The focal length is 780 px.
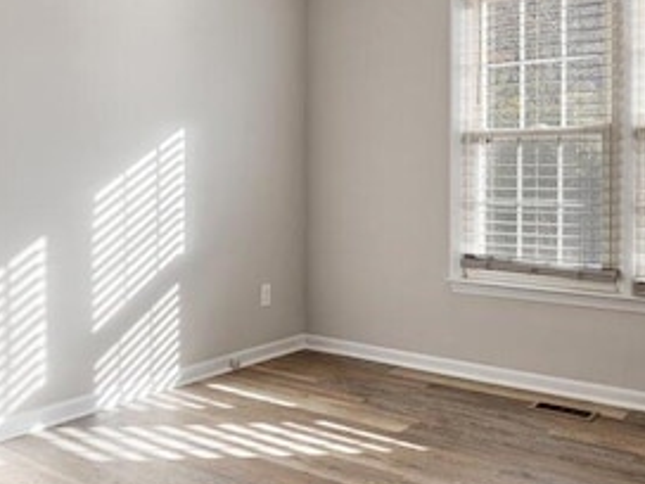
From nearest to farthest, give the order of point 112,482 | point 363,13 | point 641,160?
point 112,482, point 641,160, point 363,13

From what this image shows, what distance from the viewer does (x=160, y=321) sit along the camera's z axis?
4.06m

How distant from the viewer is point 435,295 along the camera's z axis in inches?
174

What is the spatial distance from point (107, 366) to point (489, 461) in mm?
1811

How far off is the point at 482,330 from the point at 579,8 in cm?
174

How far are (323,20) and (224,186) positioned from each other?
1252 millimetres

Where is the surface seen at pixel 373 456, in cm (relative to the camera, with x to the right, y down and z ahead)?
(20, 83, 319)

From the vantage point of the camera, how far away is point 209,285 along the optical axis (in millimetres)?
4336

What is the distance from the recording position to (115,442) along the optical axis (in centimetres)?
337

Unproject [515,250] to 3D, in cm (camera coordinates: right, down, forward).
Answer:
(102, 4, 415)

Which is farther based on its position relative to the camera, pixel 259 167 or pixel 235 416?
pixel 259 167

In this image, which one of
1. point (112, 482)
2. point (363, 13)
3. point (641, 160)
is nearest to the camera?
point (112, 482)

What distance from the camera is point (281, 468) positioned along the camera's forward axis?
3.08 meters

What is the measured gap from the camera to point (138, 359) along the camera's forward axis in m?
3.97

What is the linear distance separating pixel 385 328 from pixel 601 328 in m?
1.26

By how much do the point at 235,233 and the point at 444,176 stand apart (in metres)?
1.22

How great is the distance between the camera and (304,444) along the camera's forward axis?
10.9 feet

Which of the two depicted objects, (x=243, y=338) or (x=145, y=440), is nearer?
(x=145, y=440)

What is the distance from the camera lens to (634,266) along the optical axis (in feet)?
12.2

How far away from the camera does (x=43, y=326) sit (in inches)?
138

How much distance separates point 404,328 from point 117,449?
72.7 inches

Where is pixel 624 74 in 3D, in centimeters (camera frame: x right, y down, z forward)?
(144, -80, 366)
